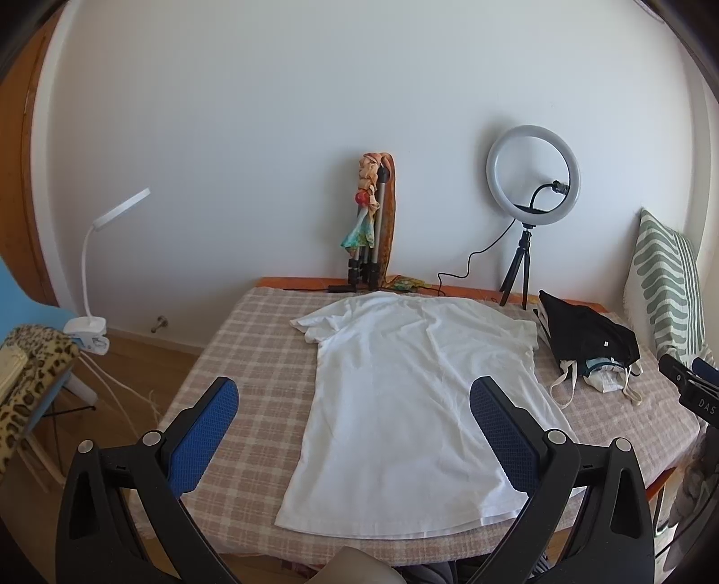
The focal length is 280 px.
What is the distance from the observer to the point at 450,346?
0.480 meters

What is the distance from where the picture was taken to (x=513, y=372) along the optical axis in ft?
1.338

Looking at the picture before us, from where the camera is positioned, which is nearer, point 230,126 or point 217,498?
point 217,498

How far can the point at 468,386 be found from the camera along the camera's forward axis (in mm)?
391

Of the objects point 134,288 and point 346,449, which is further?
point 134,288

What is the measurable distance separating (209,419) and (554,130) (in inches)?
33.40

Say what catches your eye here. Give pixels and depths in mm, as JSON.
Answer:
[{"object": "checked tablecloth", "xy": [252, 360], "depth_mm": 440}, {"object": "white T-shirt", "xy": [414, 396], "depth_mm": 378}]

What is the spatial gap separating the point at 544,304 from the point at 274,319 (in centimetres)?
59.2

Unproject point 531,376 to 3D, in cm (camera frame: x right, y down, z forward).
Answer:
(30.5, 13.7, 39.1)

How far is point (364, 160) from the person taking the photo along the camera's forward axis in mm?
533

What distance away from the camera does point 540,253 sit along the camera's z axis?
657 millimetres

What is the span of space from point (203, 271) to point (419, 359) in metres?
0.665

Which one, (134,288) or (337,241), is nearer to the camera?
(337,241)

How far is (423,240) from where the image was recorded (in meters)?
0.669

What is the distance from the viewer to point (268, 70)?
1.530ft

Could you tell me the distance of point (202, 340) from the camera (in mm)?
884

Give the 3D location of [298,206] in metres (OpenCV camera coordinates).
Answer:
(-0.137, -0.223, 0.642)

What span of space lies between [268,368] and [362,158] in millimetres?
454
